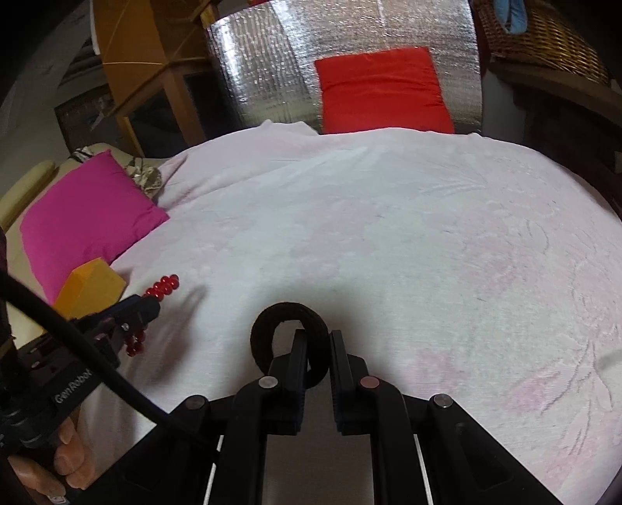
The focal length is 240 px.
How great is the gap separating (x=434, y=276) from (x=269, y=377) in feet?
0.51

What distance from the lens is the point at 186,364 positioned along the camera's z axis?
17.9 centimetres

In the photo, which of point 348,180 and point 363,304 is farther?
point 348,180

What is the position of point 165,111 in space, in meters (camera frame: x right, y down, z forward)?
(-0.581, -0.628, 0.627)

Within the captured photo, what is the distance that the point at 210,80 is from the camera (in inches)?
26.79

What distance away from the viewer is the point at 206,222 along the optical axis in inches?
13.98

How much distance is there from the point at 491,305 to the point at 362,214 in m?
0.17

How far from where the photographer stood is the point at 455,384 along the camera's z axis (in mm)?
118

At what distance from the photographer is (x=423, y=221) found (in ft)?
0.75

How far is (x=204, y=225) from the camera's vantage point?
0.35m

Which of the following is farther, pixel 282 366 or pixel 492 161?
pixel 492 161

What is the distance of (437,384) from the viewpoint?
122mm

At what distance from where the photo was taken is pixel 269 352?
12.5 cm

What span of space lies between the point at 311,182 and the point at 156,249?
0.29m

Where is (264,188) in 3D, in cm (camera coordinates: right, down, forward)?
(-8.8, -14.5, 38.7)

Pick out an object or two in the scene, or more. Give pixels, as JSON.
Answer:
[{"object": "black fuzzy ring", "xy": [290, 311]}]

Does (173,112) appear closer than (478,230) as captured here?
No

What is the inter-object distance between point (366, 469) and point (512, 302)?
0.16m
